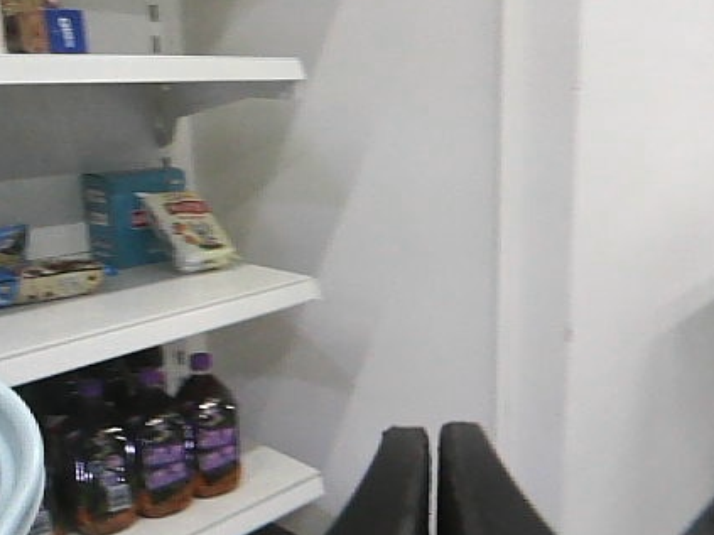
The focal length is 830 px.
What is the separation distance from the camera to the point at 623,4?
1194mm

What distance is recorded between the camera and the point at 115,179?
4.513ft

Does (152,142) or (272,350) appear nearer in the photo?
(152,142)

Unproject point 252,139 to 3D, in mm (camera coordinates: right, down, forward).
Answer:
(-194, -239, 1583)

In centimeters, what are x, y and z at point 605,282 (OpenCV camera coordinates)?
(38.8, 2.4, 128.5)

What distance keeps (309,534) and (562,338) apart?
2.416 ft

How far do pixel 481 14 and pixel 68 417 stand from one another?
800mm

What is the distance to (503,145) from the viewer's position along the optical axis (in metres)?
1.216

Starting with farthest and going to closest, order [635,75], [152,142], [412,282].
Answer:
[152,142] → [412,282] → [635,75]

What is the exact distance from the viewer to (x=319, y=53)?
1438mm

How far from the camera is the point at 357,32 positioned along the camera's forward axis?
137.3 cm

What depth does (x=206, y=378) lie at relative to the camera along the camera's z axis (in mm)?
1316

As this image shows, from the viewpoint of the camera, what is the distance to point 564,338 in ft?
4.003

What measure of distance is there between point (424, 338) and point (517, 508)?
1303 mm

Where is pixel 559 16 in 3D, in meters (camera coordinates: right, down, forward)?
(0.276, -0.344, 1.130)

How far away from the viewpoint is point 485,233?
1268 millimetres

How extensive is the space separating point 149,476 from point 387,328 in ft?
1.514

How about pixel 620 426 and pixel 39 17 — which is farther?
pixel 620 426

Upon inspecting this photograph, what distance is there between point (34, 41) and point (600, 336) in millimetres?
915

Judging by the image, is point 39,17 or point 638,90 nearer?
point 39,17

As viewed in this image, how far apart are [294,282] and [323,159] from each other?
0.282 m

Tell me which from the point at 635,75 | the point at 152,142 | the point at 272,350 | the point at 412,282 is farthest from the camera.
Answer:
the point at 272,350

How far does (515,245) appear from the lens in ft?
4.076
